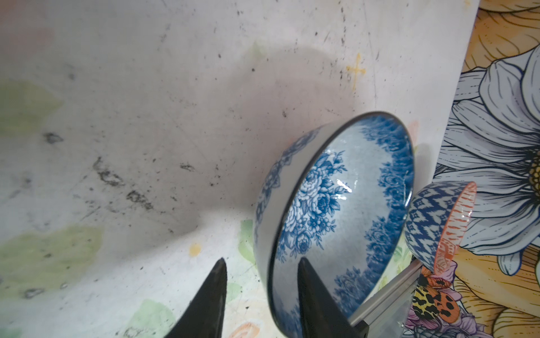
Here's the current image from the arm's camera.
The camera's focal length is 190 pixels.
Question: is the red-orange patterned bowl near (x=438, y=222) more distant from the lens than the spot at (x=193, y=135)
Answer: yes

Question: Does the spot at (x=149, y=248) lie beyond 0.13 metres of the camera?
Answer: no

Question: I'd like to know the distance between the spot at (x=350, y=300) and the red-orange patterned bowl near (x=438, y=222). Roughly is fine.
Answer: 0.16 metres

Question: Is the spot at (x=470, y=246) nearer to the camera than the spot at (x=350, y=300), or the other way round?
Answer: the spot at (x=350, y=300)

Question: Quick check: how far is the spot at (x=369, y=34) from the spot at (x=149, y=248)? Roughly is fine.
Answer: 0.21 metres

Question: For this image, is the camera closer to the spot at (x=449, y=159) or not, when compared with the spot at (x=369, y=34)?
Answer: no

